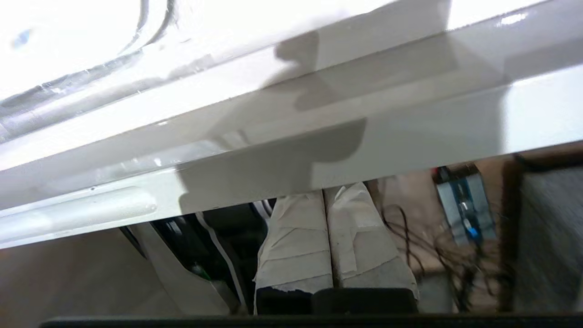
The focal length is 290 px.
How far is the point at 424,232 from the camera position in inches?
35.25

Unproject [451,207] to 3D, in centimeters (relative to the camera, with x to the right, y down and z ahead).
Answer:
(40.0, 10.8, 73.8)

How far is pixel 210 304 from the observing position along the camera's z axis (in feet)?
2.40

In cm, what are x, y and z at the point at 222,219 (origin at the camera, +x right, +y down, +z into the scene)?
(-15.5, 11.9, 64.1)

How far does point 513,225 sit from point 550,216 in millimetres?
184

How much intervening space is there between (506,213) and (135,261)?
3.625 ft

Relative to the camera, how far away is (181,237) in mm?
678

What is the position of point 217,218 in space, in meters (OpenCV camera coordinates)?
(-0.166, 0.118, 0.643)

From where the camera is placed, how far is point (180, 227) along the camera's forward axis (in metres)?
0.67

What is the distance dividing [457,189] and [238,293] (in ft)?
1.90

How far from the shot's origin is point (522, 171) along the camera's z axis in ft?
2.22

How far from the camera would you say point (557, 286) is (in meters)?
0.53

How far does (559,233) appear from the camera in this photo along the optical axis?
50.5 cm

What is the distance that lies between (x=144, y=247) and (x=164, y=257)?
51mm

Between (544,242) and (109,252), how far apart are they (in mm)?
1105

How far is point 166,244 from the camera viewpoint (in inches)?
25.58

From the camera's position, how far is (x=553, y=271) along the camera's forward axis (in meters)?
0.54

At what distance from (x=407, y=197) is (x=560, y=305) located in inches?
15.17
